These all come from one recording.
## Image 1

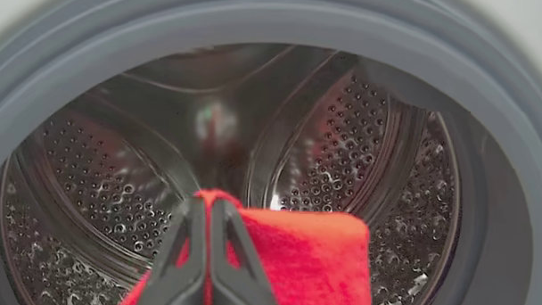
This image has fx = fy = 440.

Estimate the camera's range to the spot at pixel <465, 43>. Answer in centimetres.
17.4 centimetres.
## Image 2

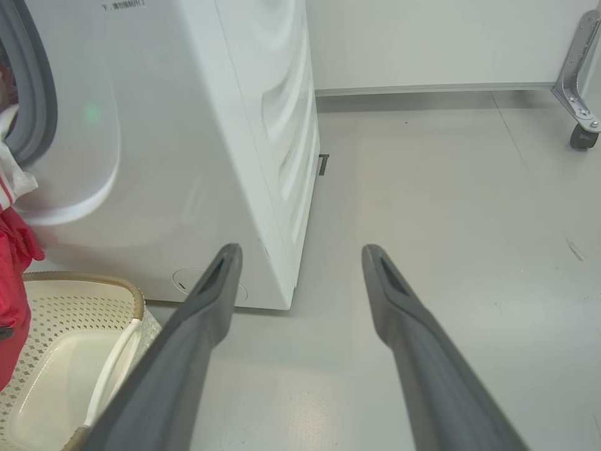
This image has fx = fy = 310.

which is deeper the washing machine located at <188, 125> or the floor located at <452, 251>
The floor is the farther one.
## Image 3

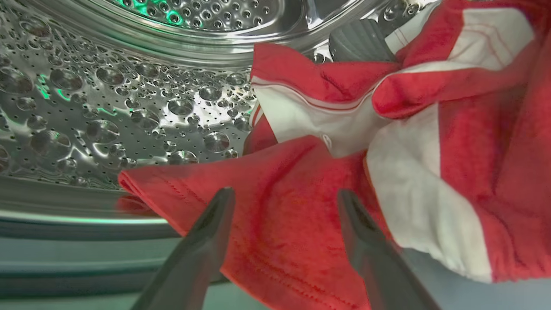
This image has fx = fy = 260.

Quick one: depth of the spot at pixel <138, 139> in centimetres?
The spot at pixel <138, 139> sits about 25.0 centimetres away.
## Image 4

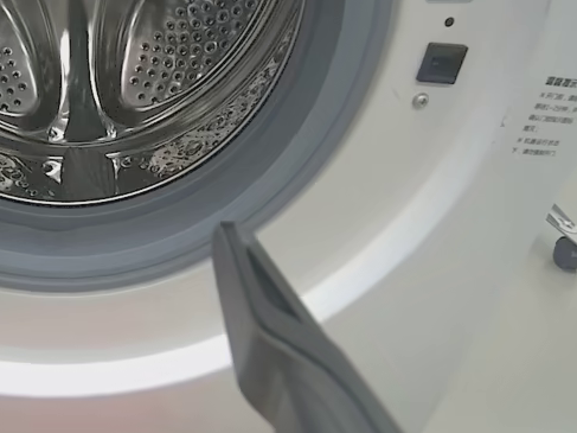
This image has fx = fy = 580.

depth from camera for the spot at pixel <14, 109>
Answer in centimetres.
Roughly 33.7 centimetres from the viewpoint.
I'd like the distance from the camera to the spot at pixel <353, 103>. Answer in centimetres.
Looks like 34.1 centimetres.
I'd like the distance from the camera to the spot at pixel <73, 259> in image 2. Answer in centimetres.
I'd say 43.4 centimetres.
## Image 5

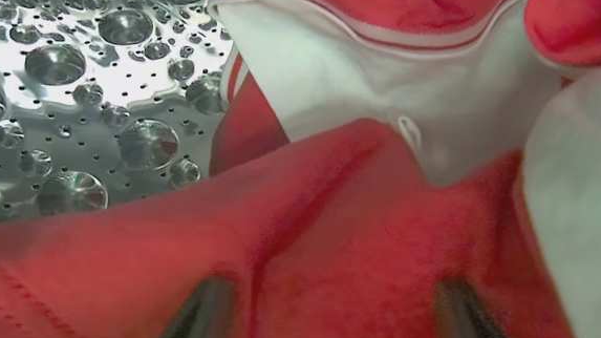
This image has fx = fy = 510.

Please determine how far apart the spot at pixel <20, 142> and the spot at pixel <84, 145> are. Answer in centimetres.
Roughly 2.4 centimetres in a straight line.
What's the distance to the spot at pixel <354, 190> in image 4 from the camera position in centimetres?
Estimated at 37.1 centimetres.
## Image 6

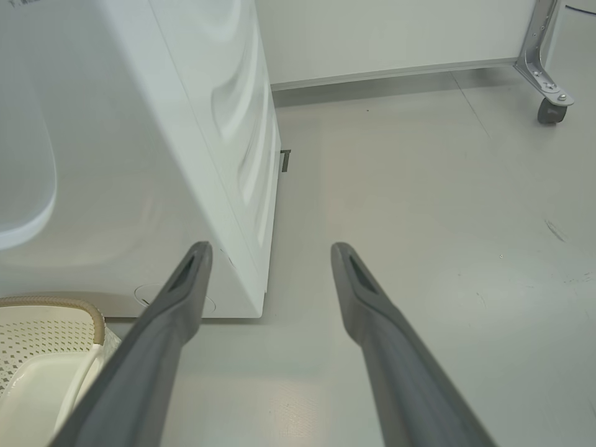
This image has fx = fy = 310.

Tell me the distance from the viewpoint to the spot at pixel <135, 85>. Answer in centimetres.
Roughly 18.6 centimetres.
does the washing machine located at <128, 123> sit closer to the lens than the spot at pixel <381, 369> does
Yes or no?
No
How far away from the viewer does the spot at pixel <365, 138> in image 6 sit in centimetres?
80.0 centimetres.
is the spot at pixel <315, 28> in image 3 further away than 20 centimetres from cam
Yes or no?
Yes
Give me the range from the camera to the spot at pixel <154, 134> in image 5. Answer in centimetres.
Depth: 24.0 centimetres.
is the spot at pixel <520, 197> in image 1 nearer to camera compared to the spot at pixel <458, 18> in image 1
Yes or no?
No
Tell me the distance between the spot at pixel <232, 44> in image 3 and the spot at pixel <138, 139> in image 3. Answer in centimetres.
Around 17.4 centimetres.
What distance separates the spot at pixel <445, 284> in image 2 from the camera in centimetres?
53.0 centimetres from the camera.
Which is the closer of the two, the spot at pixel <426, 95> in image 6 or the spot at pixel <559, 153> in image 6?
Looks like the spot at pixel <559, 153> in image 6.
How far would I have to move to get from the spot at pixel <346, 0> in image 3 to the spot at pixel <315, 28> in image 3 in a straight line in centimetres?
Just about 4.6 centimetres.
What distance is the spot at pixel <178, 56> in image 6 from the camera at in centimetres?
23.7 centimetres, roughly.
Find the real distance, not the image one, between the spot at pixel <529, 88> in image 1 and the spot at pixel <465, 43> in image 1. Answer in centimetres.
3.6 centimetres or so.
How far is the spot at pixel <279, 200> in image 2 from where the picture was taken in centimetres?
About 41.9 centimetres from the camera.
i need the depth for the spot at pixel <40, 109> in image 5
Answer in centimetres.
23.6 centimetres or so.
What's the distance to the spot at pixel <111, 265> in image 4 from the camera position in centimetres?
It's about 36.3 centimetres away.
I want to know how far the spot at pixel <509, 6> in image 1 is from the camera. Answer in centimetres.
Maybe 17.4 centimetres.
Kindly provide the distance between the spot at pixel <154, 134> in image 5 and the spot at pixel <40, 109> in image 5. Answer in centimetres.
About 4.9 centimetres.
